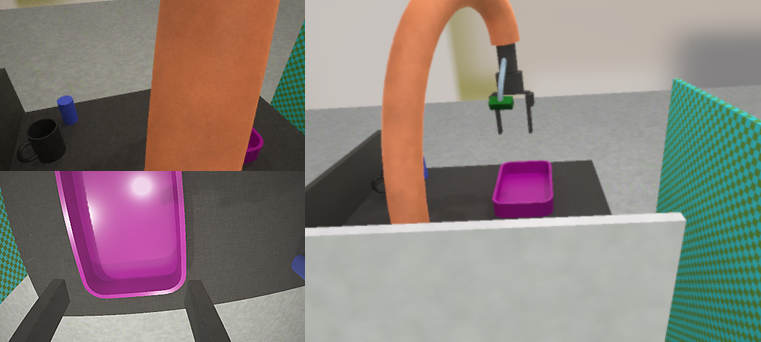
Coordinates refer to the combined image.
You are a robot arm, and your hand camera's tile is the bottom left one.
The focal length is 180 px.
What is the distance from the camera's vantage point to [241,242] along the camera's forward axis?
0.310m

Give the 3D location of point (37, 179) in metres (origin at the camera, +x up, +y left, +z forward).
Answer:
(0.138, 0.198, 0.250)

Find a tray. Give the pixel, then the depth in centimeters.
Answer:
(124, 220), 28.7 centimeters

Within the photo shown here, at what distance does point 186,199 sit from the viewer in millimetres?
278

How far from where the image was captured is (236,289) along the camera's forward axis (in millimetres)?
356

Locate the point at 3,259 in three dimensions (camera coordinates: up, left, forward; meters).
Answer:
(-0.006, 0.542, 0.499)

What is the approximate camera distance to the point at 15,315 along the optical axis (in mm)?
1453

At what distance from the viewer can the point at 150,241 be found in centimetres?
30.3

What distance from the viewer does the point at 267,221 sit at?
293 millimetres

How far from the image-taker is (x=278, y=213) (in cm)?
28.6

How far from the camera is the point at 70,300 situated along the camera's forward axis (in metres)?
0.358
